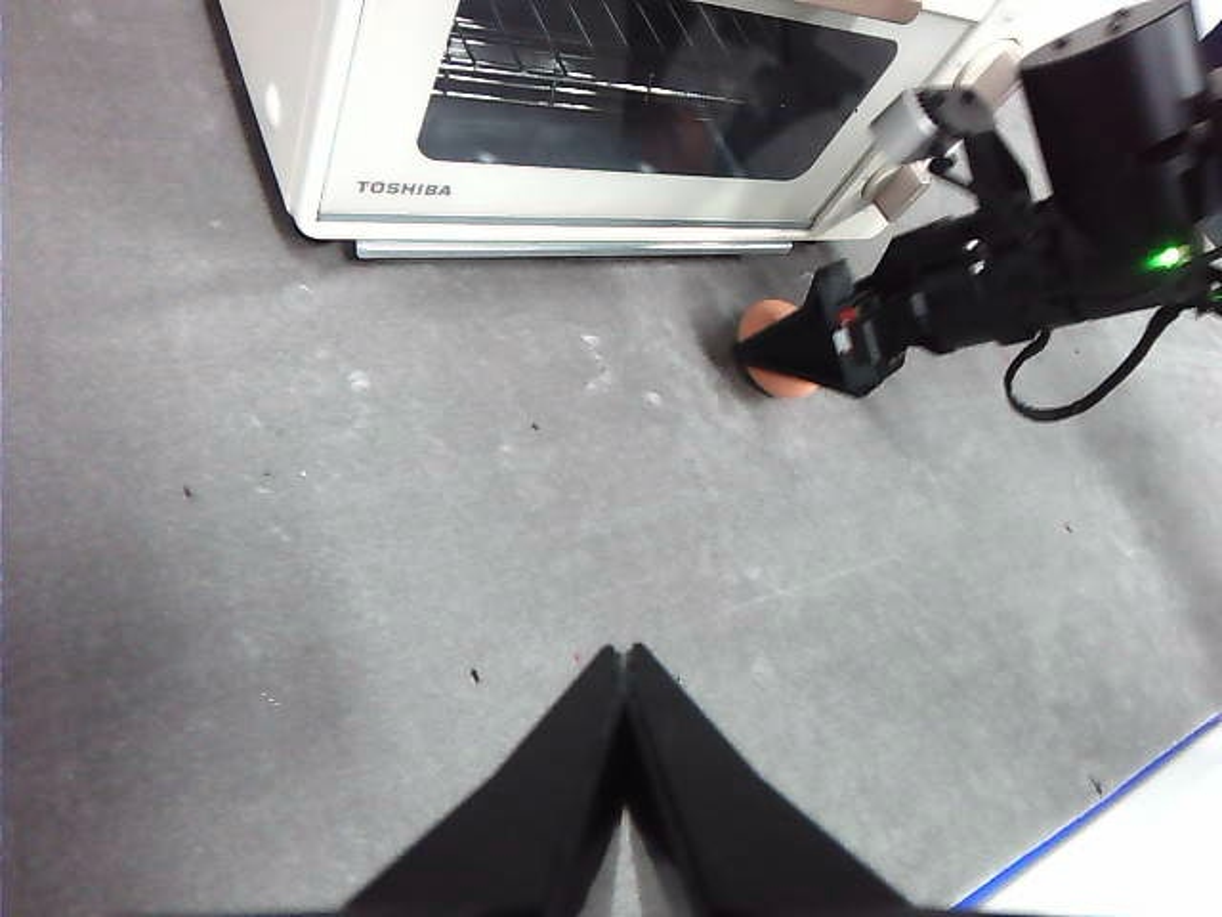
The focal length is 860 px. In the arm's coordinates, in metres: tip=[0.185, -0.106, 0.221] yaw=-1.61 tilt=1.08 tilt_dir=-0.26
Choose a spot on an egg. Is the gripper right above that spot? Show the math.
Egg: at (768, 316)
Where the gripper would land: below the image
Gap right in the image ≈ 0.148 m
Gap up in the image ≈ 0.301 m
Image right, in the arm's axes = (cos(yaw), sin(yaw)) = (cos(-1.61), sin(-1.61)) = (-0.039, -0.999)
Image up, in the arm's axes = (-sin(yaw), cos(yaw)) = (0.999, -0.039)
Move = gap right · image right + gap up · image up = 0.148 · (-0.039, -0.999) + 0.301 · (0.999, -0.039) = (0.295, -0.160) m
Target = tip + move = (0.185, -0.106) + (0.295, -0.160) = (0.480, -0.266) m
Distance to move = √(0.295² + (-0.160)²) = 0.336 m
Lined up (within 0.02 m)? 0.336 ≥ 0.02, so no
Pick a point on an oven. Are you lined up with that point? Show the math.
Oven: at (575, 115)
Where the gripper would land: below the image
Gap right in the image ≈ 0.011 m
Gap up in the image ≈ 0.294 m
Image right, in the arm's axes = (cos(yaw), sin(yaw)) = (cos(-1.61), sin(-1.61)) = (-0.039, -0.999)
Image up, in the arm's axes = (-sin(yaw), cos(yaw)) = (0.999, -0.039)
Move = gap right · image right + gap up · image up = 0.011 · (-0.039, -0.999) + 0.294 · (0.999, -0.039) = (0.293, -0.022) m
Target = tip + move = (0.185, -0.106) + (0.293, -0.022) = (0.478, -0.128) m
Distance to move = √(0.293² + (-0.022)²) = 0.294 m
Lined up (within 0.02 m)? 0.294 ≥ 0.02, so no
